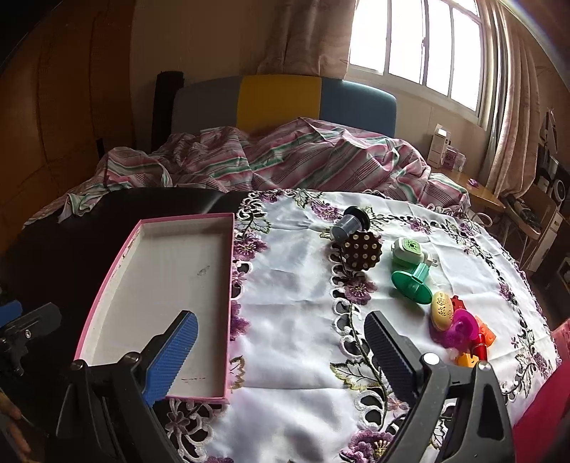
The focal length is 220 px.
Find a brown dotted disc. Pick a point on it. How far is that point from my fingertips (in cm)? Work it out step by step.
Where the fingertips would meet: pixel (281, 309), depth ≈ 12.9 cm
Brown dotted disc: pixel (361, 249), depth ≈ 32.0 cm
Ahead = object depth - fingertip depth = 32.0 - 12.9 = 19.1 cm
Right of the fingertips ≈ 12.3 cm
Down from the fingertips ≈ -3.5 cm
Straight-line distance = √(ahead² + right² + down²) = √(19.1² + 12.3² + (-3.5)²) = 23.0 cm
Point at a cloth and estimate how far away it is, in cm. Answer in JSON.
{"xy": [311, 396], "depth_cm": 18.1}
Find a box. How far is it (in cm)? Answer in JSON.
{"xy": [173, 266], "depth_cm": 30.7}
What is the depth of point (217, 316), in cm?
24.7
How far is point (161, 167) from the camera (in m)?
0.581
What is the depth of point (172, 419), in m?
0.146
